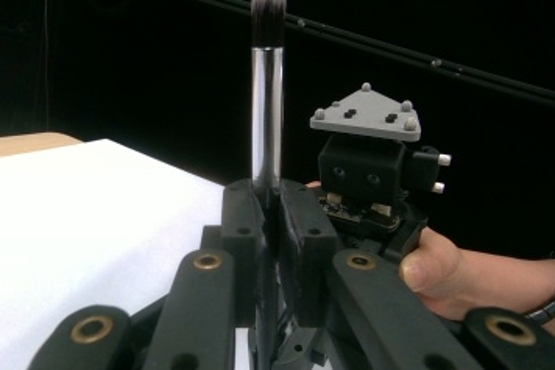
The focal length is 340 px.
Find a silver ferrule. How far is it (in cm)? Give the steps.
Location: (267, 56)
Endpoints: (267, 49), (267, 191)
Apparent span = 191 − 49 = 142 px
Actual span ≈ 3.8 cm
Depth = focal length × actual span ÷ apparent span = 340 × 3.8 ÷ 142 = 9.1 cm
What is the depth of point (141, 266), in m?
0.290
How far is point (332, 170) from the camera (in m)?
0.193
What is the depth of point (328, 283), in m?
0.073
